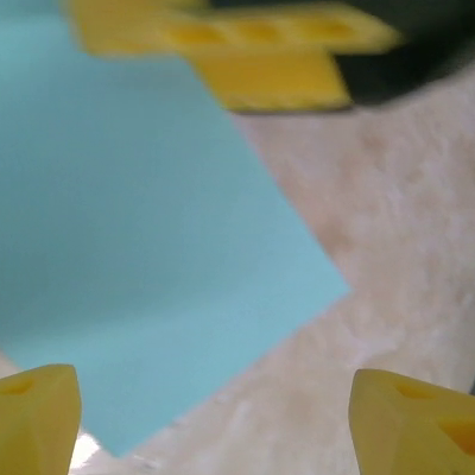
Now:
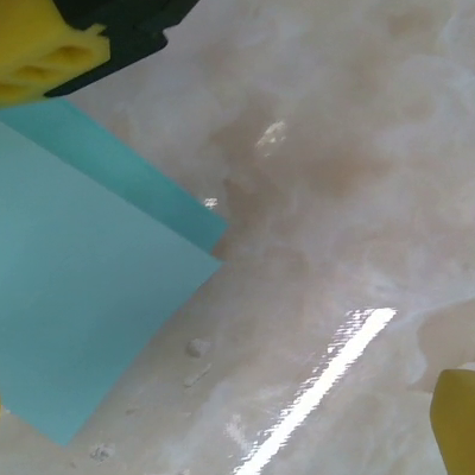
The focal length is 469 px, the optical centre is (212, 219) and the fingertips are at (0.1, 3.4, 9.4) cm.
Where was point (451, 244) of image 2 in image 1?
[382, 307]
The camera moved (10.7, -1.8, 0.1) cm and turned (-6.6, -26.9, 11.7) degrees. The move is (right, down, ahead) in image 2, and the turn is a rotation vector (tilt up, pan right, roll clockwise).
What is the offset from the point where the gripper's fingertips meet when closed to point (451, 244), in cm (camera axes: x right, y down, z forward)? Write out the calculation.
In image 1: (382, 307)
Lens distortion: small
Corrected for the turn = (382, 307) rotated by (6.6, 26.9, -11.7) degrees = (722, 196)
Disparity in x = 722 - 451 = 271 px
Pixels from centre = 722 - 212 = 510 px
Depth = (focal length * move right - pixels from centre * move ahead) / disparity = (469 * 10.7 - 510 * 0.1) / 271 = (5018.3 - 51) / 271 = 4967.3 / 271 = 18.3 cm
Right of the camera = (x - centre x) * depth / focal length = (451 - 212) * 18.3 / 469 = 9.3 cm
Down from the camera = (y - centre y) * depth / focal length = (244 - 219) * 18.3 / 469 = 1.0 cm
From the fingertips = (right, down, depth) - fingertips = (9.3, 1.0, 18.3) - (0.1, 3.4, 9.4) = (9.2, -2.4, 8.9) cm
Between the fingers? no
